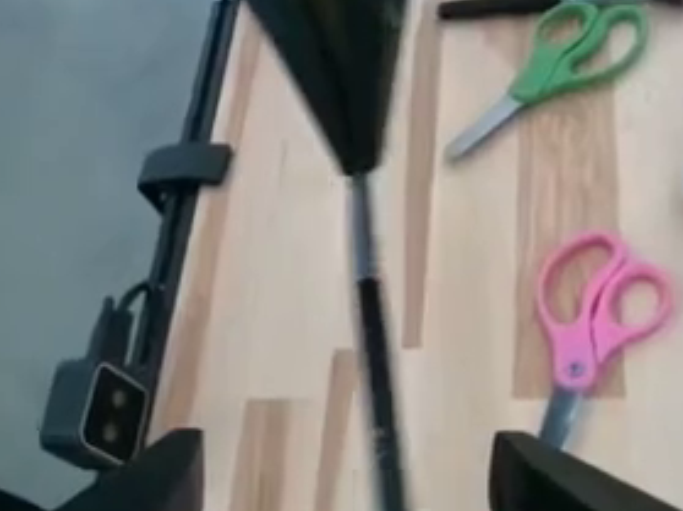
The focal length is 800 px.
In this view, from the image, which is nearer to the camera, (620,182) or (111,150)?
(620,182)

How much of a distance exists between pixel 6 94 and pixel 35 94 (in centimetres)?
10.4

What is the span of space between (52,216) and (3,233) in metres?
0.133

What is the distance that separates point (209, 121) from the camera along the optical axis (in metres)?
0.508

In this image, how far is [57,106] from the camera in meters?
1.922

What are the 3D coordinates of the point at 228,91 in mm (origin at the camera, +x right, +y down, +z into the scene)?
(-73, -104, 516)

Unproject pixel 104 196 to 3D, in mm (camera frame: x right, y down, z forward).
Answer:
(-520, -127, 1711)

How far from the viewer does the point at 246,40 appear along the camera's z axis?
536 mm

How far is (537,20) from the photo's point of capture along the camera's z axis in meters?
0.464

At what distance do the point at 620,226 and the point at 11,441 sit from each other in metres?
1.371

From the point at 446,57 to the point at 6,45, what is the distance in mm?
1964

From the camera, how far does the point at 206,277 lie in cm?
44.7

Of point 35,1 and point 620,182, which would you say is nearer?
point 620,182

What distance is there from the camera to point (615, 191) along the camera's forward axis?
0.395 meters

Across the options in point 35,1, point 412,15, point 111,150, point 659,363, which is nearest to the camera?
point 659,363

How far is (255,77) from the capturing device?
0.515 metres

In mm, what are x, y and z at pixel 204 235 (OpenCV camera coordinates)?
(-81, -11, 462)

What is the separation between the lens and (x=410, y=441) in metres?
0.361

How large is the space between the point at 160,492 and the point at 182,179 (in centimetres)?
41.3

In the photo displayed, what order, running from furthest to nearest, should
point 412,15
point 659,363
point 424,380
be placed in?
point 412,15, point 424,380, point 659,363

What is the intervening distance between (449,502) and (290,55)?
0.221 meters

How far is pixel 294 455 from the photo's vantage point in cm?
37.4

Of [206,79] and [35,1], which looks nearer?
[206,79]
